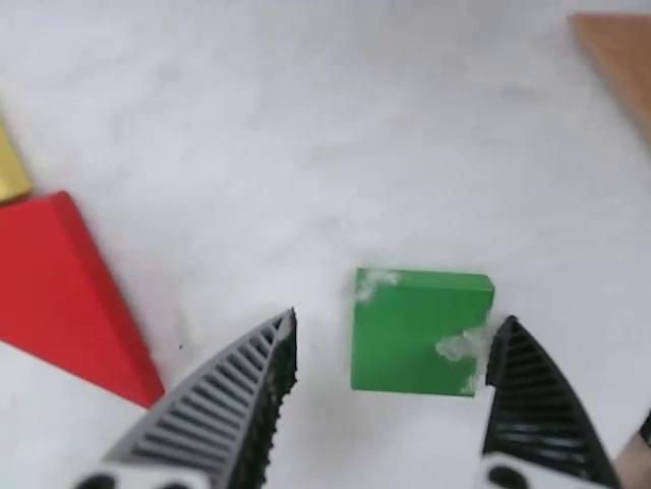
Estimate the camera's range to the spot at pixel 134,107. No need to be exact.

approximately 0.11 meters

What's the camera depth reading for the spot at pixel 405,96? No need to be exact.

approximately 0.11 meters

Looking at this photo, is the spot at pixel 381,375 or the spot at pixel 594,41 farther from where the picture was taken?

the spot at pixel 381,375

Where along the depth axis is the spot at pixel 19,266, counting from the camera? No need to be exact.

approximately 0.12 meters

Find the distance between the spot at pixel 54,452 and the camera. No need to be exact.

approximately 0.16 meters

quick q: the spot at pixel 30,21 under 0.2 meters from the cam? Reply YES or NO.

YES

